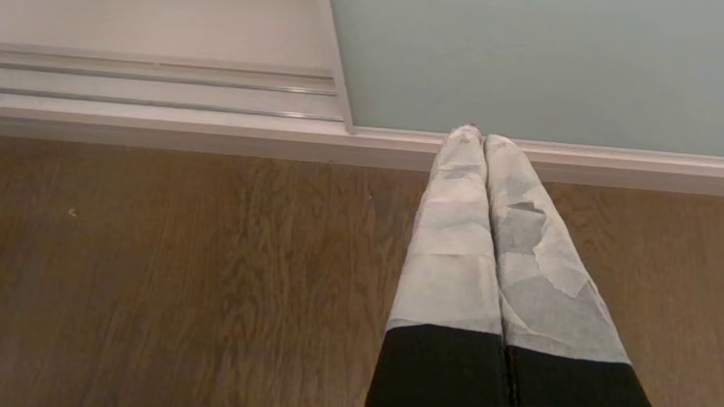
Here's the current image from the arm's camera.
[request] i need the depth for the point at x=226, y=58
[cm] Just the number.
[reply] 77.0
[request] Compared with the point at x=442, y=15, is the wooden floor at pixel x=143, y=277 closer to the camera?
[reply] no
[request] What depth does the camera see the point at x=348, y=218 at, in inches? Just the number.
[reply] 29.4
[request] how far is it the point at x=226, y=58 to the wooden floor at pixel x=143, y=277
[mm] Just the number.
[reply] 314
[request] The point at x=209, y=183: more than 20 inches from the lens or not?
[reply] yes
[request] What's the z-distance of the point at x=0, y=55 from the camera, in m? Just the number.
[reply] 0.805
